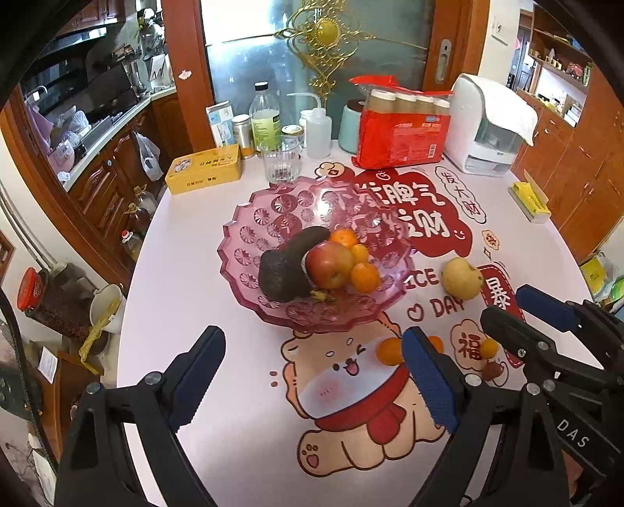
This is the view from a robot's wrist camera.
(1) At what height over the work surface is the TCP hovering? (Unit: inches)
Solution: about 7.6 inches
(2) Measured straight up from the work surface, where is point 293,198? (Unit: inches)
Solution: about 1.8 inches
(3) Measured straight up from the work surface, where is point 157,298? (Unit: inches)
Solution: about 0.0 inches
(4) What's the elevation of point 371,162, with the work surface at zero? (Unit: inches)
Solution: about 1.0 inches
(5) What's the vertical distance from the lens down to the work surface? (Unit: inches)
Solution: about 12.6 inches
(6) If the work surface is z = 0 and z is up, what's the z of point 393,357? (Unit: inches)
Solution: about 1.2 inches
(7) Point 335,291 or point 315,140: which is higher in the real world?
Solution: point 315,140
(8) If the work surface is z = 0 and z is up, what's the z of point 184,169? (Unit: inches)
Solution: about 1.9 inches
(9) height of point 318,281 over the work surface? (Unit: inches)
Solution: about 1.5 inches
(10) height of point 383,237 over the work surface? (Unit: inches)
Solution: about 1.6 inches
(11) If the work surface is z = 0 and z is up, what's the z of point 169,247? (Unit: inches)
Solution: about 0.0 inches
